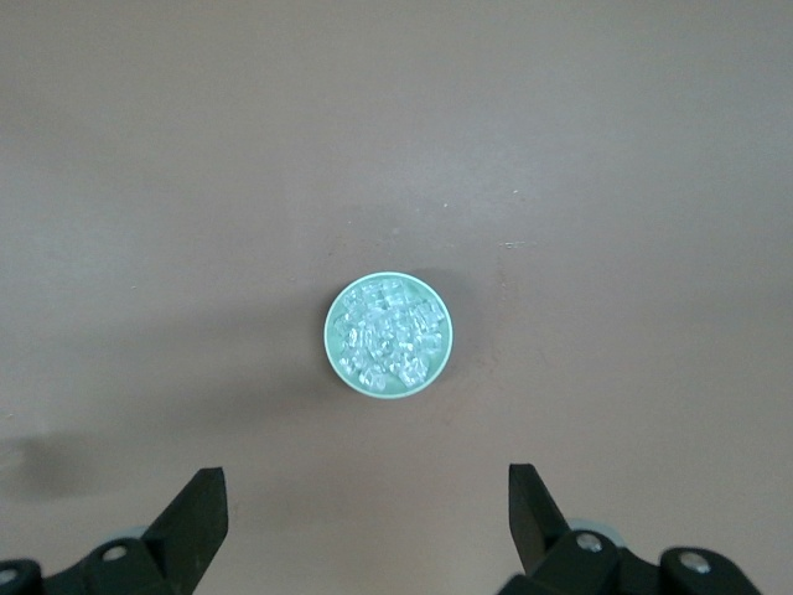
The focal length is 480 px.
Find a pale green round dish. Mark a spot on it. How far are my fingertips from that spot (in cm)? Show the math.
Where the fingertips would meet: pixel (367, 474), depth ≈ 16.4 cm
Pale green round dish: pixel (394, 389), depth ≈ 52.3 cm
Forward = object depth - fingertip depth = 52.3 - 16.4 = 35.9 cm
Right of the fingertips ≈ 0.6 cm
Down from the fingertips ≈ 3.9 cm
Straight-line distance = √(forward² + right² + down²) = √(35.9² + 0.6² + 3.9²) = 36.1 cm
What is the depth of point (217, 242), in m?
0.540
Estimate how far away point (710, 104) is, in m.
0.527
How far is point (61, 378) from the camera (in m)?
0.558
